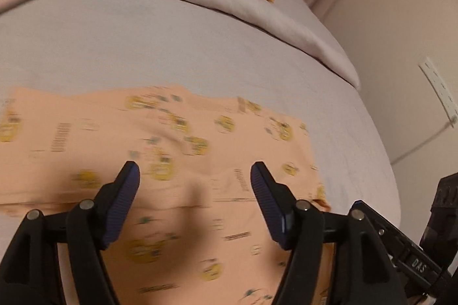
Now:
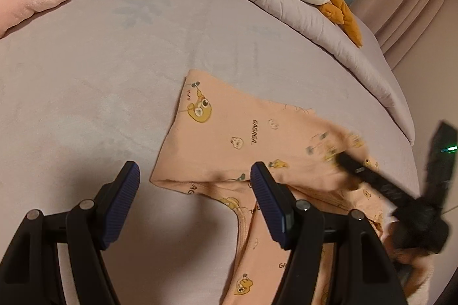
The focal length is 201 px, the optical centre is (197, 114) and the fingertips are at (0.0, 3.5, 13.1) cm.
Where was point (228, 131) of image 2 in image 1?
[32, 145]
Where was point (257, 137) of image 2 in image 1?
[65, 143]
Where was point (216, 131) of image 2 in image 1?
[24, 146]
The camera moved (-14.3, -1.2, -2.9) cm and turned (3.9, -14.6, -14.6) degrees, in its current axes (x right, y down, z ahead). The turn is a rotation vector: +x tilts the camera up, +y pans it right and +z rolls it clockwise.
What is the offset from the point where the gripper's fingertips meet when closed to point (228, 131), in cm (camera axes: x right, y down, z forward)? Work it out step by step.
Same point in image 1: (32, 145)
Lens distortion: too large to triangulate
Depth ≈ 20.5 cm
Right of the camera = (x − centre x) × depth ÷ focal length = (228 − 197) × 20.5 ÷ 201 = 3.2 cm
Down from the camera = (y − centre y) × depth ÷ focal length = (131 − 114) × 20.5 ÷ 201 = 1.7 cm
From the fingertips = (right, down, depth) − fingertips = (3.2, 1.7, 20.5) − (0.0, 3.5, 13.1) = (3.2, -1.8, 7.4) cm
Is that point where the fingertips would close? no
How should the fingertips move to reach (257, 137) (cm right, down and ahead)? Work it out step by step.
Same point in image 1: (65, 143)
Lens distortion: too large to triangulate
Depth ≈ 20.6 cm
Right of the camera ≈ 6.3 cm
Down from the camera ≈ 2.4 cm
From the fingertips = (right, down, depth) − fingertips = (6.3, 2.4, 20.6) − (0.0, 3.5, 13.1) = (6.3, -1.1, 7.5) cm
Is that point where the fingertips would close? no
